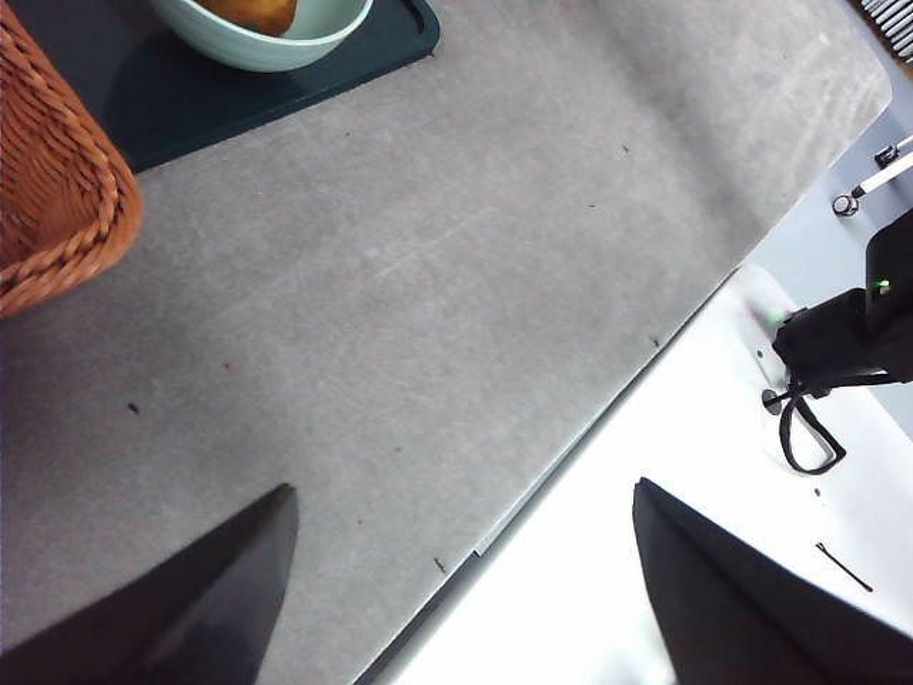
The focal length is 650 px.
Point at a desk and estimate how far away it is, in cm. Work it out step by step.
Pixel: (430, 286)
Endpoints: (230, 140), (562, 452)
Apparent span = √((562 − 230)² + (452 − 140)²) = 456 px
True span ≈ 25.3 cm
Depth = focal length × true span / apparent span = 650 × 25.3 / 456 = 36.1 cm
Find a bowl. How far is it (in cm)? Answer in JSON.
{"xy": [287, 49], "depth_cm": 30.4}
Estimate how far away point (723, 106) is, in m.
0.594
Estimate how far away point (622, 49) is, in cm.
55.0
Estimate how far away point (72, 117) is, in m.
0.249
